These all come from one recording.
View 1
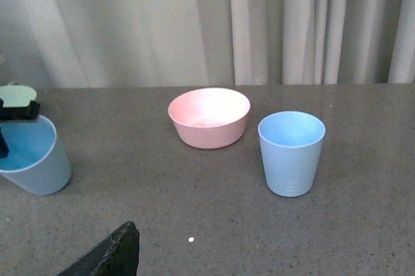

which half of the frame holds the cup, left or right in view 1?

Right.

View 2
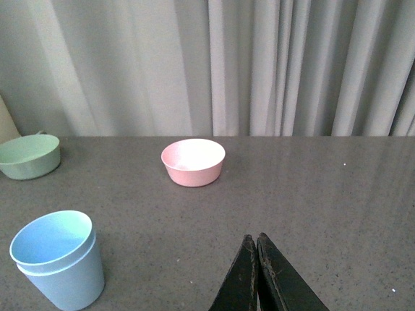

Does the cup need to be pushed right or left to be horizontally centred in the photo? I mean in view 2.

Right.

